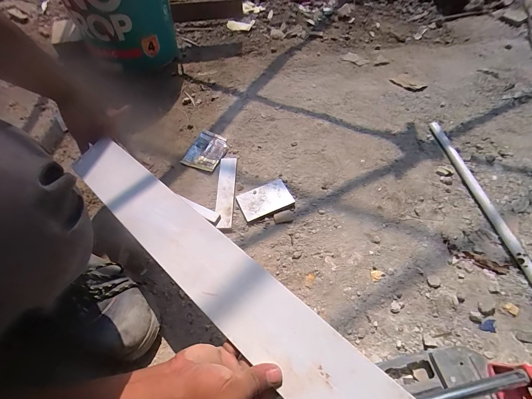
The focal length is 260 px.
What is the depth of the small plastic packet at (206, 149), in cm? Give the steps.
Endpoints: (217, 134), (195, 168)
Physical size ≈ 10.0 cm
Size in the image = sqrt((217 - 195)^2 + (168 - 134)^2) = 40 px
Depth = focal length * physical size / size in the image = 260 * 10.0 / 40 = 65.0 cm
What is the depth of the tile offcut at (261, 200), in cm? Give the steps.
Endpoints: (242, 212), (290, 193)
Physical size ≈ 11.2 cm
Size in the image = sqrt((290 - 242)^2 + (212 - 193)^2) = 52 px
Depth = focal length * physical size / size in the image = 260 * 11.2 / 52 = 56.0 cm
